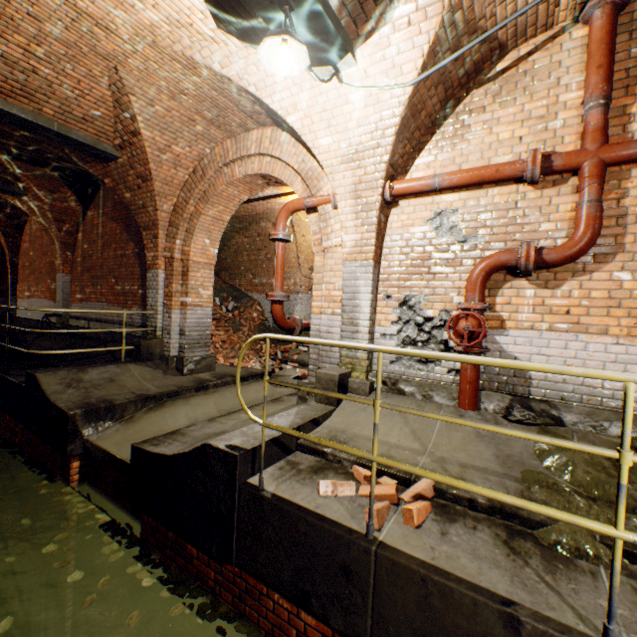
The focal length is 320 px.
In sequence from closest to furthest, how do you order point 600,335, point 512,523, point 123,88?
point 512,523
point 600,335
point 123,88

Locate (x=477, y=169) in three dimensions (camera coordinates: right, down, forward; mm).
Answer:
(1848, -1732, 3707)

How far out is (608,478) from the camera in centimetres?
267

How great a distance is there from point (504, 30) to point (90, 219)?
10.4 meters

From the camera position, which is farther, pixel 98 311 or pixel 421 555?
pixel 98 311

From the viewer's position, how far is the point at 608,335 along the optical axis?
10.6ft

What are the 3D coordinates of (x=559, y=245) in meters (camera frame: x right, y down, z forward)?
(2.54, -0.77, 3.35)

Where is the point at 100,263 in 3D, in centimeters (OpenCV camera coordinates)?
(-608, -154, 887)

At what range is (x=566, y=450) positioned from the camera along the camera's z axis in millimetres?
2955

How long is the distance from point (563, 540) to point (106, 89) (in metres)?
7.44

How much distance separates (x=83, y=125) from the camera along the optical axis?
5.45m

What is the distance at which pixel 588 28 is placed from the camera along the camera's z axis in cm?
325

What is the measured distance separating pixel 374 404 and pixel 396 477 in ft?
3.83

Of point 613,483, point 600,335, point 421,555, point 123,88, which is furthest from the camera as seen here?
point 123,88

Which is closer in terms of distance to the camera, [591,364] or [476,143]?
[591,364]

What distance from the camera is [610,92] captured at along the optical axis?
10.3 feet

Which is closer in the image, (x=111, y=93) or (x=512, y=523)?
(x=512, y=523)

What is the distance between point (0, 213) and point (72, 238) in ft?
13.5

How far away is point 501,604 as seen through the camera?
1728 mm

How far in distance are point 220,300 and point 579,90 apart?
10.8 metres

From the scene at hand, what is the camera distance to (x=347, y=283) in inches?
180

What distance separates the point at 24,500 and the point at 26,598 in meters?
1.68

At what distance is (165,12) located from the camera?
11.4 ft
